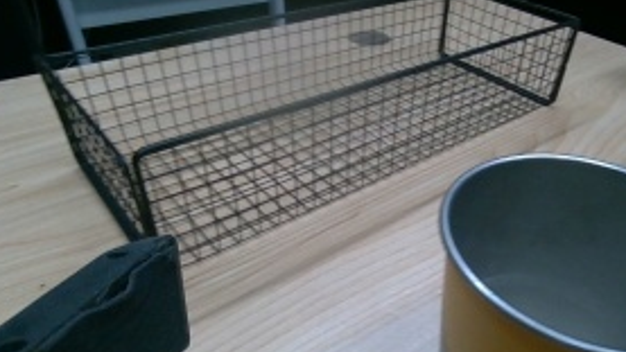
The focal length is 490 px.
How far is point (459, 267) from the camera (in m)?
0.125
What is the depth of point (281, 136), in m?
0.385
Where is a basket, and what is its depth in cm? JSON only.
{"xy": [197, 136], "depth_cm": 22.9}
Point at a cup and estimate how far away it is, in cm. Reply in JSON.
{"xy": [566, 229], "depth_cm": 18.3}
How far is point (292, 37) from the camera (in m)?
0.557
